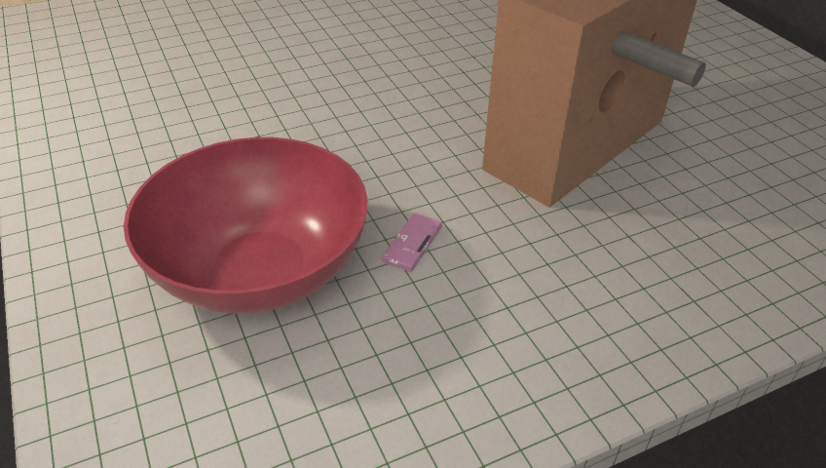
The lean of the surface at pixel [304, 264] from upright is 82 degrees.
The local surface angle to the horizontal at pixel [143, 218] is 70 degrees.
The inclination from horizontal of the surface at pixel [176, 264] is 43 degrees.
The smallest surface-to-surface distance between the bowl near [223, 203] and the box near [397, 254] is 3.1 cm.
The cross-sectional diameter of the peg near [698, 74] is 1.9 cm.
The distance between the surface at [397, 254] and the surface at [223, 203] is 15.3 cm.
